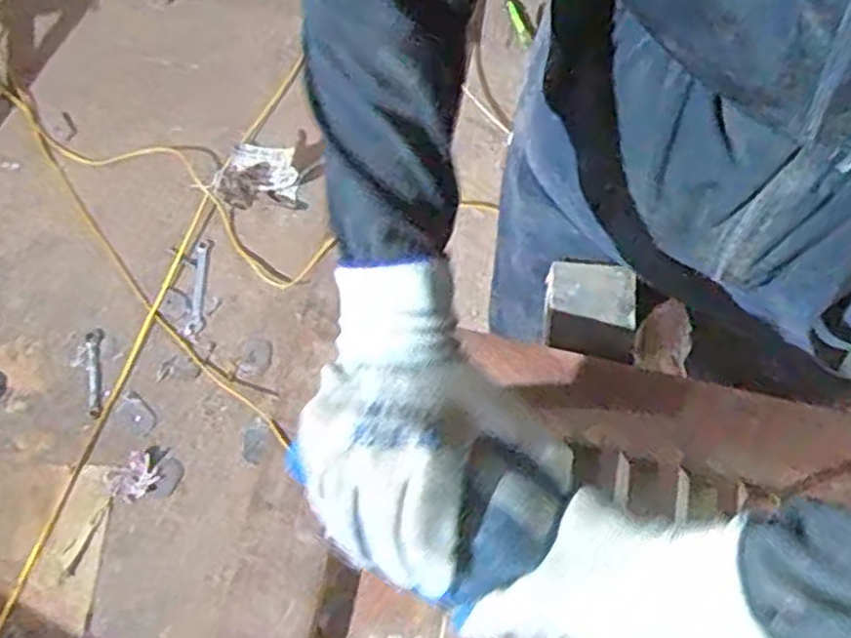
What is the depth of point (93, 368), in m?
1.354
